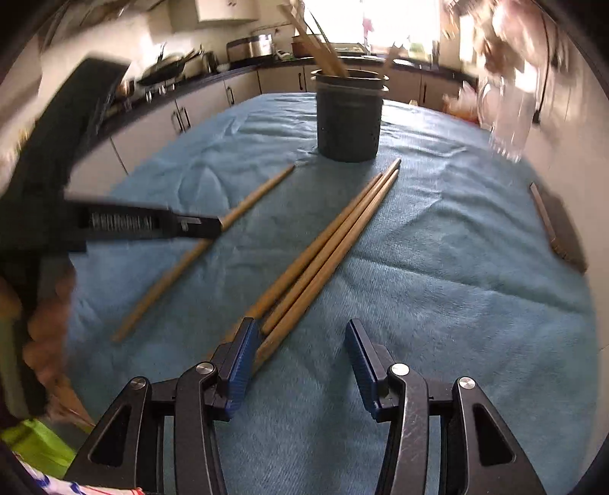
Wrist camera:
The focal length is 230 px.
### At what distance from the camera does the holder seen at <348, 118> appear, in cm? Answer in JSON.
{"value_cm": 20.0}

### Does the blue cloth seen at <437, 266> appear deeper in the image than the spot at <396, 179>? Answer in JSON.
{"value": false}

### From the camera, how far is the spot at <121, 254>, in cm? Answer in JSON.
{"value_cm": 18.2}

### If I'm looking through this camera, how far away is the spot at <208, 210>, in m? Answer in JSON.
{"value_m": 0.209}

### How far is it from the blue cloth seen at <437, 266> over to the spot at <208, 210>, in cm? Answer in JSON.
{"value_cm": 20.5}

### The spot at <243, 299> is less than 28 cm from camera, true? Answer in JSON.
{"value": true}

